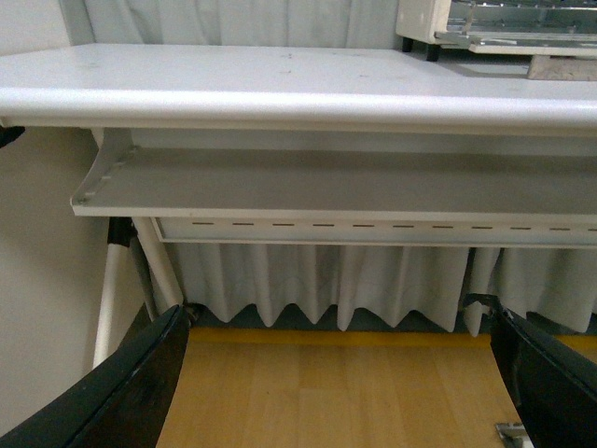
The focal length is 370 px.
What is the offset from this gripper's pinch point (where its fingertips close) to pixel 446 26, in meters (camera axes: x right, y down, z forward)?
(0.199, -0.306, 0.416)

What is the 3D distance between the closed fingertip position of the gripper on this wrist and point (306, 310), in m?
0.883

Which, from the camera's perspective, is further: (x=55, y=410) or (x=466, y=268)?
(x=466, y=268)

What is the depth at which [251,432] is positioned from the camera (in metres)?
0.758

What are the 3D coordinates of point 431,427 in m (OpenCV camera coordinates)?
(0.276, 0.411, 0.766)

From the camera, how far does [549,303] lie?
90.4cm

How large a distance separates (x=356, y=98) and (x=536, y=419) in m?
0.297

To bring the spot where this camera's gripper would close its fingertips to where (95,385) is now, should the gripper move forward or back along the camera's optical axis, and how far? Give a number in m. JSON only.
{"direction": "back", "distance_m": 0.033}

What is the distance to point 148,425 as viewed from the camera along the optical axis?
0.079 meters

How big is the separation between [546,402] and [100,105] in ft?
1.187

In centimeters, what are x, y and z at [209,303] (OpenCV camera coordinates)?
(-22.8, 19.1, 95.6)

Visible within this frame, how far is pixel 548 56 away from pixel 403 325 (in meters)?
0.684

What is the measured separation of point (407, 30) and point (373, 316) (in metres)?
0.656

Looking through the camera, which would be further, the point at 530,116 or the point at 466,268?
the point at 466,268

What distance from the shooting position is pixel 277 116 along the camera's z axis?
0.322 meters

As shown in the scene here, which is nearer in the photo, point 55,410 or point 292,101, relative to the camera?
point 55,410

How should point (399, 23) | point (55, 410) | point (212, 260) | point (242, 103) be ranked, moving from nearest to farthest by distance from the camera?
point (55, 410) → point (242, 103) → point (399, 23) → point (212, 260)

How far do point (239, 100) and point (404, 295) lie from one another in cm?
76.2

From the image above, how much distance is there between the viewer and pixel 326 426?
770 millimetres

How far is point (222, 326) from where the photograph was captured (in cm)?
93.6

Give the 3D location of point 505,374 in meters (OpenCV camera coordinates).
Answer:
(0.051, 0.036, 0.091)

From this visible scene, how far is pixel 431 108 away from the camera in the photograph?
1.060ft

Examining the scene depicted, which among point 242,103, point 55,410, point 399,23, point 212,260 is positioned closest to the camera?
point 55,410

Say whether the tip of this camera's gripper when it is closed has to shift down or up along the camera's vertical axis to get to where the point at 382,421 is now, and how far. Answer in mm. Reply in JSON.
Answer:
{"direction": "down", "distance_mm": 381}

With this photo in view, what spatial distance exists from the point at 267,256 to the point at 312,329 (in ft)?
0.721

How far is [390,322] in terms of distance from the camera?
0.947 meters

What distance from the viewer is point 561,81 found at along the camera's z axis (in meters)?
0.409
